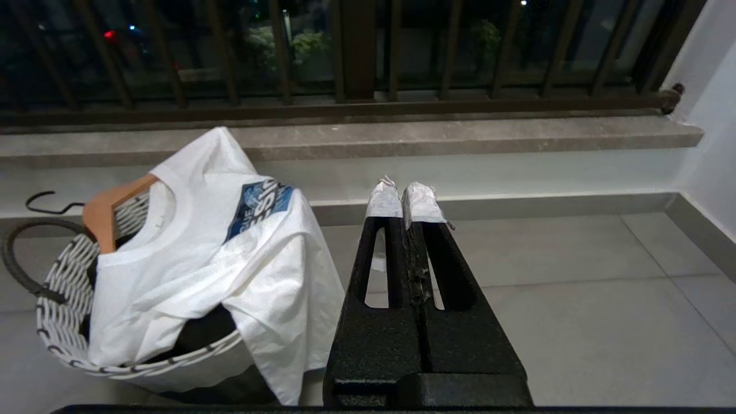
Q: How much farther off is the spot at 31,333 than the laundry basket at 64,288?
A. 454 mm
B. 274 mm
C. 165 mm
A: B.
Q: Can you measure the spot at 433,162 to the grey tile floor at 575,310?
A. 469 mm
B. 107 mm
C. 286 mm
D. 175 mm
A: A.
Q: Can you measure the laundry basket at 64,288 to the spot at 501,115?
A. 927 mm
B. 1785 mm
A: A.
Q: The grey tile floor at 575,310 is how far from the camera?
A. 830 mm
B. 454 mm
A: A.
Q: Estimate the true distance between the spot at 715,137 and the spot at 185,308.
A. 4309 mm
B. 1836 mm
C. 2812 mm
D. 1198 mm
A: D.
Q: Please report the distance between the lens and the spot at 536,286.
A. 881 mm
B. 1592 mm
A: A.
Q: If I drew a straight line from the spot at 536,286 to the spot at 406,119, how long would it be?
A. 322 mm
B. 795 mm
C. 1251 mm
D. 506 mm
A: D.
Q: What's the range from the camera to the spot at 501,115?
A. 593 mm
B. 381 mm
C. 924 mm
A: C.
